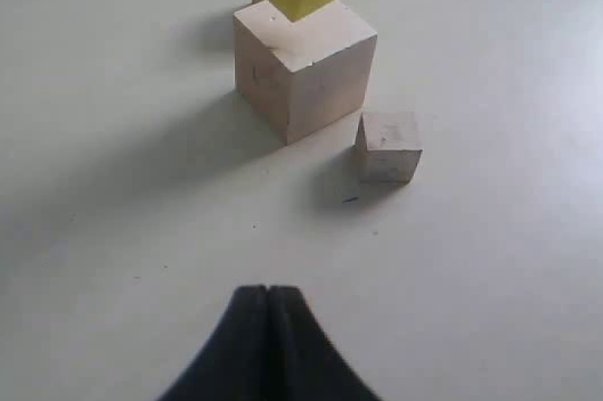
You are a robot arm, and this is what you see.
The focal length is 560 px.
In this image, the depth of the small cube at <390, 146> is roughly 40.6 centimeters.
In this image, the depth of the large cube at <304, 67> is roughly 39.6 centimeters.
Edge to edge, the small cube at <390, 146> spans 5.0 centimeters.
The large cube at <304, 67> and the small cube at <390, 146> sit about 8.4 centimeters from each other.
